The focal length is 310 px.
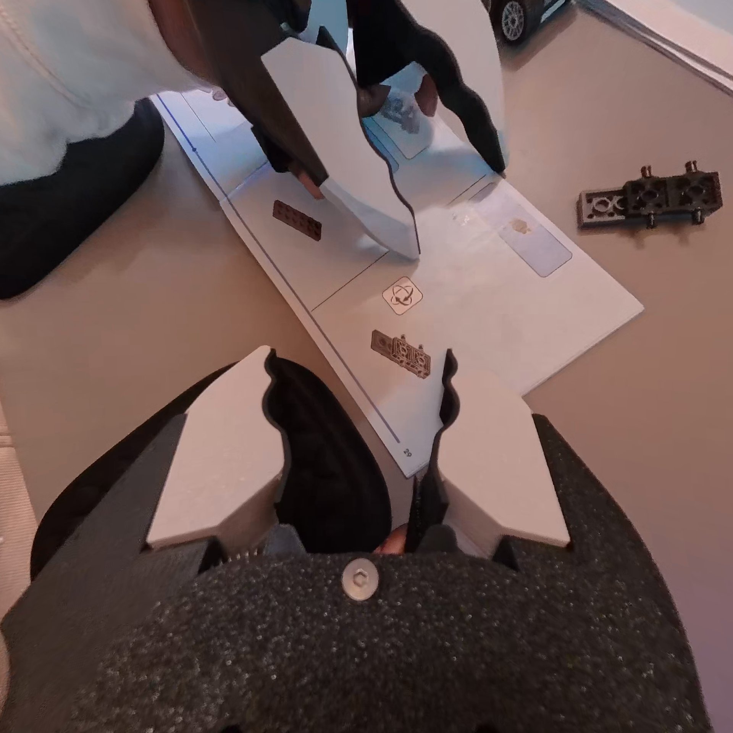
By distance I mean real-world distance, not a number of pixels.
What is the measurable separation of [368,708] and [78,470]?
0.740 ft

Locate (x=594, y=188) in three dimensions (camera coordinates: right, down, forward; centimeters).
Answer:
(10.7, -8.4, 14.4)

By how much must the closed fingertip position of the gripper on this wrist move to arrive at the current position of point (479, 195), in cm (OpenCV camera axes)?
(5.9, -7.9, 1.2)

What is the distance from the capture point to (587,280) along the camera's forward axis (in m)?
0.14

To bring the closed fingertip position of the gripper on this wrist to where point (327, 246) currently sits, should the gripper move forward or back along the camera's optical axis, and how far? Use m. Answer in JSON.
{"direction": "forward", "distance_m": 0.026}

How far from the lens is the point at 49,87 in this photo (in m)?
0.15

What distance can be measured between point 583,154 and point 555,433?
0.15 metres

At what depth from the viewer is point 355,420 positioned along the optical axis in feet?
0.50

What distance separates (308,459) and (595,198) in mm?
176

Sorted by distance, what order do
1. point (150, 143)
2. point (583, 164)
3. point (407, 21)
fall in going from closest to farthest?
point (407, 21) → point (583, 164) → point (150, 143)

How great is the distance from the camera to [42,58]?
14.5 centimetres

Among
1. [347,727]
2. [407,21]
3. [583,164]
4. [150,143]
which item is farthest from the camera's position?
[150,143]

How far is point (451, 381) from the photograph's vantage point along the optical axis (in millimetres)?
103

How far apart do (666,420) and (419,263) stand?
4.86 inches

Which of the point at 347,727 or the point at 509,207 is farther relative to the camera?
the point at 509,207

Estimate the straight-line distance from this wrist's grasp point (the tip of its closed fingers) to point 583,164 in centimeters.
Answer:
13.8

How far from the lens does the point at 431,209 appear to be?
0.527 ft

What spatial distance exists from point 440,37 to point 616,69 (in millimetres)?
102

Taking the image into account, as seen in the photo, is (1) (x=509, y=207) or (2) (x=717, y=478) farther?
(1) (x=509, y=207)

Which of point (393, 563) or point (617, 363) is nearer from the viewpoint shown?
point (393, 563)

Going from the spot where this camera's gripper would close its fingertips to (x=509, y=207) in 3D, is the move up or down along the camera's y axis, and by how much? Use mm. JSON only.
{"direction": "up", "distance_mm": 70}

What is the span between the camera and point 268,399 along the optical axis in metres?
0.10

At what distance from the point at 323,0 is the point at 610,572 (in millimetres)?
196

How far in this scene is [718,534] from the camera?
11.3 cm

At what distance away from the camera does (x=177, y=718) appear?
0.122 ft

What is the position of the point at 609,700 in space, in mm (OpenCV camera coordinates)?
(31, 42, 39)

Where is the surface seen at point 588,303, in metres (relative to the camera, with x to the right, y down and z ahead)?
(0.098, -0.028, 0.136)
